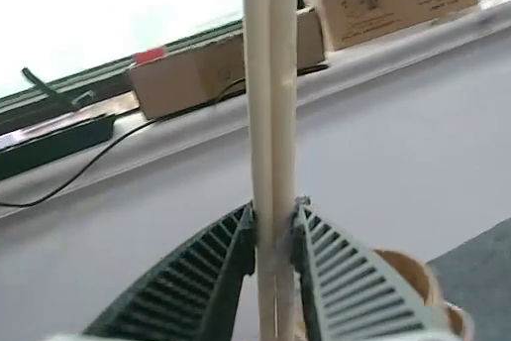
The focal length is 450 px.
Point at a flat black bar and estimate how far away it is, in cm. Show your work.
Pixel: (26, 153)
Opposite edges: (30, 140), (40, 166)
Apparent span = √((40 - 30)² + (166 - 140)²) = 28 px
True span ≈ 2.3 cm
Distance = focal length · true span / apparent span = 450 · 2.3 / 28 = 37.0 cm
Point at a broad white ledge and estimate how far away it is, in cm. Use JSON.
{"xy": [408, 52], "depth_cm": 45.1}
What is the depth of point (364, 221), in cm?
51.2
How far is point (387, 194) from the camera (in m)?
0.515
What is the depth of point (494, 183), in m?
0.559
